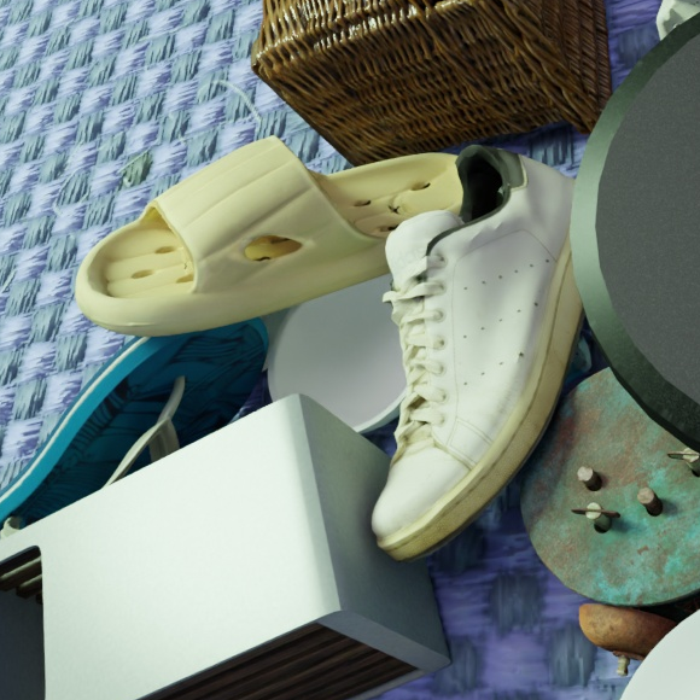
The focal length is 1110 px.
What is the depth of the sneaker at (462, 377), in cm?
56.8
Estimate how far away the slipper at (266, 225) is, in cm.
62.8
